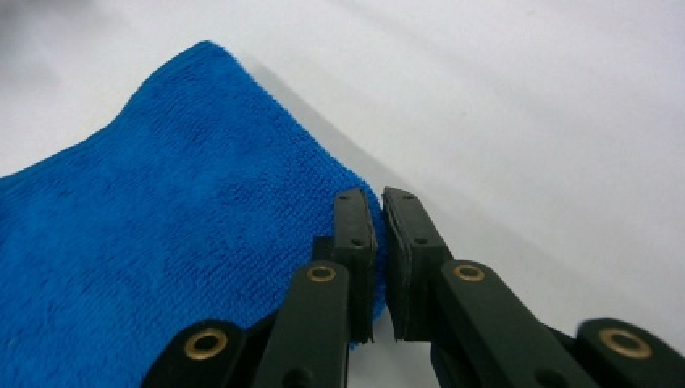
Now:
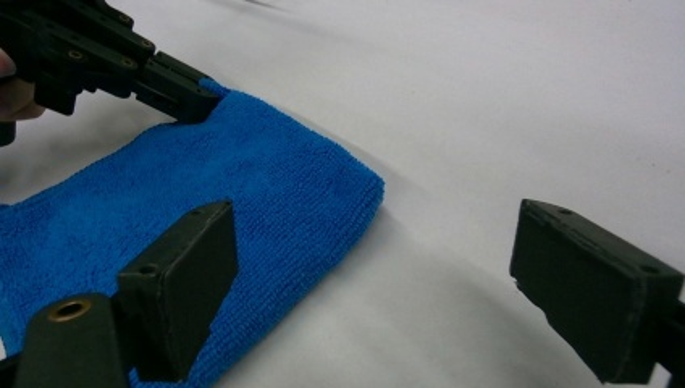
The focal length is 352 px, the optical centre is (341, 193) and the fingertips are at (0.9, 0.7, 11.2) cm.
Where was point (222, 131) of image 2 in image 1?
[218, 128]
